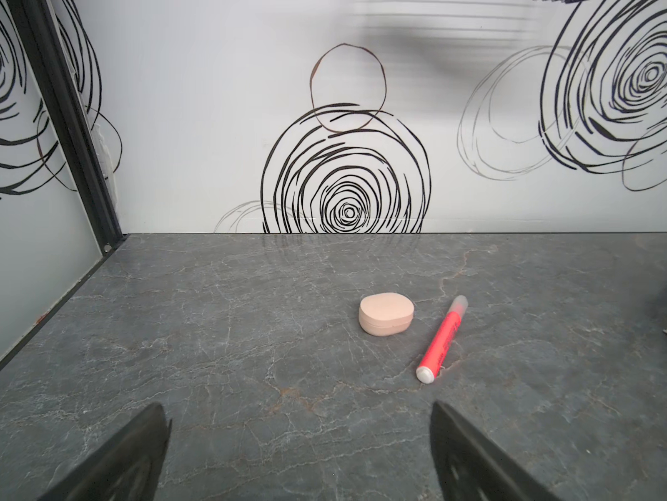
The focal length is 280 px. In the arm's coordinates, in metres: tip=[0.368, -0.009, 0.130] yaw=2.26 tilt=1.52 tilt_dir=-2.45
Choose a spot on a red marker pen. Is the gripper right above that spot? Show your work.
Red marker pen: at (442, 338)
Going straight down, the gripper lands: below the picture
Offset right in the picture ≈ 0.146 m
Offset up in the picture ≈ 0.145 m
Picture right, in the arm's axes = (cos(yaw), sin(yaw)) = (cos(2.26), sin(2.26)) = (-0.636, 0.772)
Picture up, in the arm's axes = (-sin(yaw), cos(yaw)) = (-0.772, -0.636)
Move = offset right × picture right + offset up × picture up = 0.146 × (-0.636, 0.772) + 0.145 × (-0.772, -0.636) = (-0.205, 0.020) m
Target = tip + move = (0.368, -0.009) + (-0.205, 0.020) = (0.163, 0.011) m
Distance to move = √((-0.205)² + 0.020²) = 0.206 m
Lined up (within 0.02 m)? 0.206 ≥ 0.02, so no
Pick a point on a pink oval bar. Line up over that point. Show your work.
Pink oval bar: at (386, 318)
Going straight down, the gripper lands: below the picture
Offset right in the picture ≈ 0.091 m
Offset up in the picture ≈ 0.159 m
Picture right, in the arm's axes = (cos(yaw), sin(yaw)) = (cos(2.26), sin(2.26)) = (-0.636, 0.772)
Picture up, in the arm's axes = (-sin(yaw), cos(yaw)) = (-0.772, -0.636)
Move = offset right × picture right + offset up × picture up = 0.091 × (-0.636, 0.772) + 0.159 × (-0.772, -0.636) = (-0.181, -0.031) m
Target = tip + move = (0.368, -0.009) + (-0.181, -0.031) = (0.187, -0.040) m
Distance to move = √((-0.181)² + (-0.031)²) = 0.184 m
Lined up before moving (within 0.02 m)? 0.184 ≥ 0.02, so no
